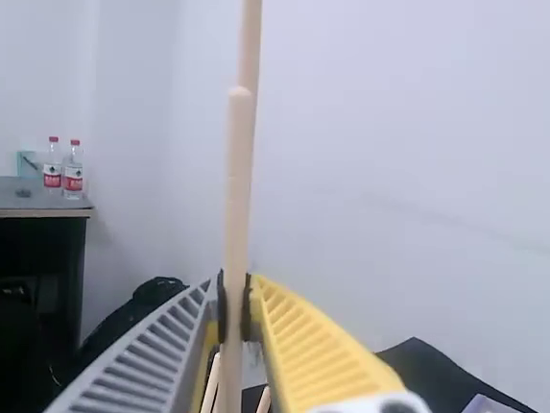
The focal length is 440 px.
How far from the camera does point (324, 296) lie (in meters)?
0.903

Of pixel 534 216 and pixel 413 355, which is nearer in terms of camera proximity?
pixel 534 216

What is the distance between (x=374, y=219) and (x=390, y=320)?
0.604ft

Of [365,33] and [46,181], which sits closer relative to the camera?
[365,33]

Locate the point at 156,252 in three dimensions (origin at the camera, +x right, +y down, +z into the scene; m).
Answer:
(-0.375, 0.145, 1.384)

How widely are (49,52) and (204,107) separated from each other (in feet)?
2.590

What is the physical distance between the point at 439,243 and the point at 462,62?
0.291 m

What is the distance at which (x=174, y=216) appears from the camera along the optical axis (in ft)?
4.290

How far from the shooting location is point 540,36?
0.617 m

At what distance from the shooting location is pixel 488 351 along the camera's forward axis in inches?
26.45

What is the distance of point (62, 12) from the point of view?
1576 mm

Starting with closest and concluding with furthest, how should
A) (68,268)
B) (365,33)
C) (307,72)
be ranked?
1. (365,33)
2. (307,72)
3. (68,268)

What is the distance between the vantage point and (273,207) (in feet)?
3.310

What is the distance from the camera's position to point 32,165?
5.320 ft

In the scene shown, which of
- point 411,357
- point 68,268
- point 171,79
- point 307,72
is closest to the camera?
point 411,357

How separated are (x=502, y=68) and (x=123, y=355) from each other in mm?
715

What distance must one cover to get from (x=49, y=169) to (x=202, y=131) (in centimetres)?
78.0

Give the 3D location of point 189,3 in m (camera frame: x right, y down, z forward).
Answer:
(-0.238, -0.566, 1.223)

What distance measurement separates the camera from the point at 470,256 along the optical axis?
2.260 ft

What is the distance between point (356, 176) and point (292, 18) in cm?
38.5

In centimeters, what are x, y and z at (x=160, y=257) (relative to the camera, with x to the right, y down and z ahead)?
(-35.9, 16.1, 136.8)

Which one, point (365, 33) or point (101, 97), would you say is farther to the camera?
point (101, 97)

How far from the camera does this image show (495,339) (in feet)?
2.177
